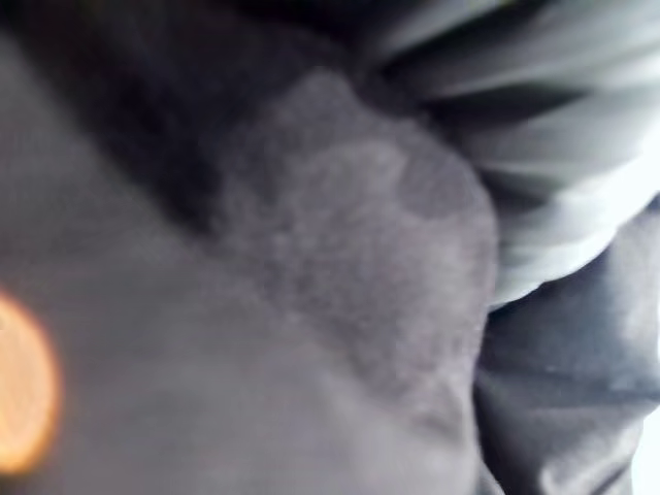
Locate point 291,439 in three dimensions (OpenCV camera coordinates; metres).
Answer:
(-0.009, 0.033, 0.061)

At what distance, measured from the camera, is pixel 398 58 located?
65 millimetres

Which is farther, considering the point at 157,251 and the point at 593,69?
the point at 157,251

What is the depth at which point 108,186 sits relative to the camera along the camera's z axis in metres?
0.078

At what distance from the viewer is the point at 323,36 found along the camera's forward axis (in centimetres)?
6.4

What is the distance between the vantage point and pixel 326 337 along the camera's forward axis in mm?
79

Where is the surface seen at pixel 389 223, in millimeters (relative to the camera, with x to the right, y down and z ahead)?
(13, -11, 80)

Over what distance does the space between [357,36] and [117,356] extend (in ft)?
0.266

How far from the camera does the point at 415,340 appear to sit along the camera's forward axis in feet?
0.272

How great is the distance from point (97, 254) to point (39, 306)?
2.8 cm

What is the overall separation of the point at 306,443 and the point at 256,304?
3.2 centimetres

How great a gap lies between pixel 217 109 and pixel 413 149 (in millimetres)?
47

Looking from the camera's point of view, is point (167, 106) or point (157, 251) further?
point (157, 251)

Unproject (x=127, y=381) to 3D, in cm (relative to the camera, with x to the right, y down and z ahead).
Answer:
(-4.4, 2.4, 6.6)

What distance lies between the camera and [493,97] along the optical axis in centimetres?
6.9

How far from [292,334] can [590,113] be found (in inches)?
3.28

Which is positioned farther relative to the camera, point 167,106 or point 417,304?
point 417,304

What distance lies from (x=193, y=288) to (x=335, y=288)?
1.27 inches

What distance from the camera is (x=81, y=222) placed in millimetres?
63

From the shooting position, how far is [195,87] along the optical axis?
6.2 centimetres

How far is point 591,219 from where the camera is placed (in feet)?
0.282
